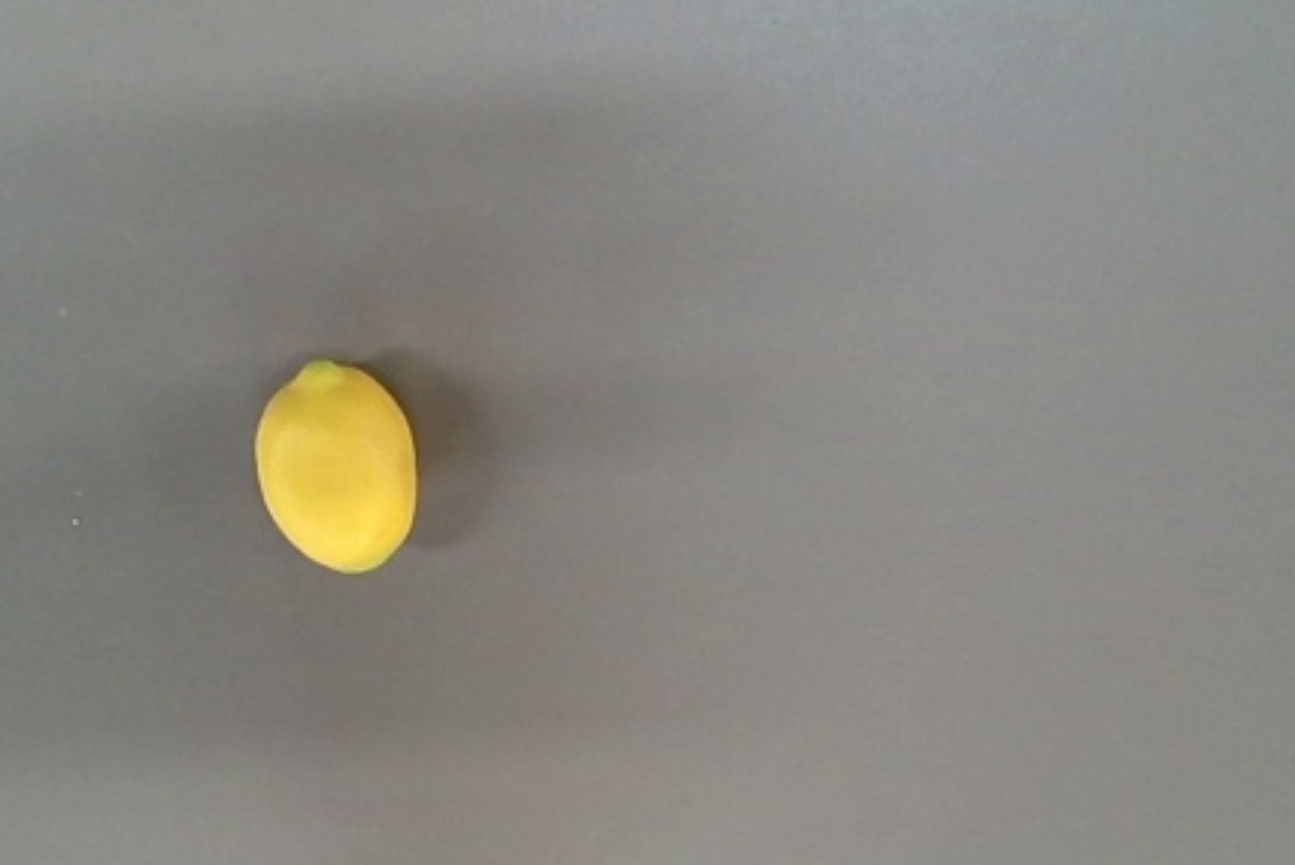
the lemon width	6cm
